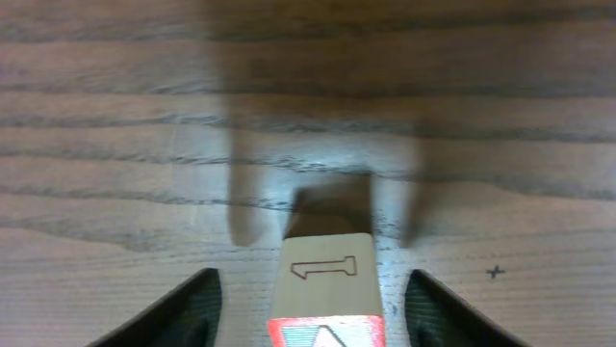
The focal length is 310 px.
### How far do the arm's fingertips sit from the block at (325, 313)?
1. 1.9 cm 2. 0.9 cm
1.

